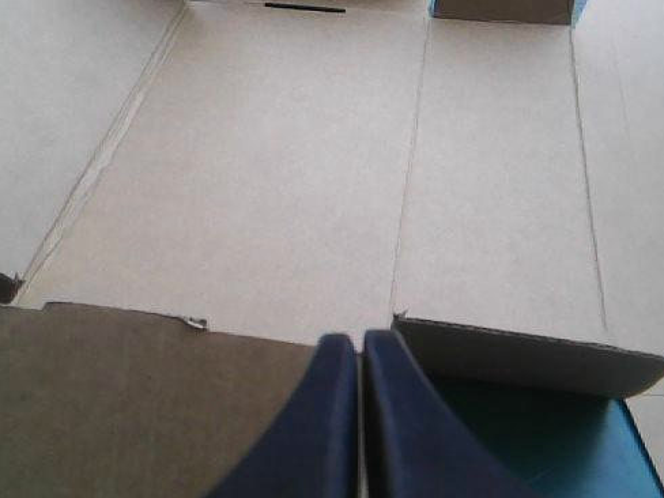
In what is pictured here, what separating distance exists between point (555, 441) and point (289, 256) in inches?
5.85

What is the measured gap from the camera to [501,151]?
1.268 feet

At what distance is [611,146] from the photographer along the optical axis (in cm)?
38.8

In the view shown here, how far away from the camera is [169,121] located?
40.5 centimetres

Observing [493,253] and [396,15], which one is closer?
[493,253]

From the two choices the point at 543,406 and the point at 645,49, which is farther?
the point at 645,49

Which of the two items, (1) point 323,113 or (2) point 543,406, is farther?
(1) point 323,113

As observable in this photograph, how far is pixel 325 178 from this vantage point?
1.227 ft

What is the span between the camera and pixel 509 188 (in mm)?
368

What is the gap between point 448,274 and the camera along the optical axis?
333 mm

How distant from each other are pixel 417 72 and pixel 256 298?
0.20m

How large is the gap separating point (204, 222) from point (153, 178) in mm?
45

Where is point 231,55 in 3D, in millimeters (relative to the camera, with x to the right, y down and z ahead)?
(-67, -130, 446)

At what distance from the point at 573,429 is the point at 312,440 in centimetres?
23.3

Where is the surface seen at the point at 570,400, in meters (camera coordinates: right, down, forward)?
(0.103, 0.065, 0.293)

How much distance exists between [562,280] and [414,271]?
72 millimetres

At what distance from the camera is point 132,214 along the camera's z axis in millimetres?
359

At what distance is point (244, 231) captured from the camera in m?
0.35

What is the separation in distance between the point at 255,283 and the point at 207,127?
120mm

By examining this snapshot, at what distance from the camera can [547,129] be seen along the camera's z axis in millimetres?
397

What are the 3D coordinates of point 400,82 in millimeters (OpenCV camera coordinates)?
(44, -108, 426)
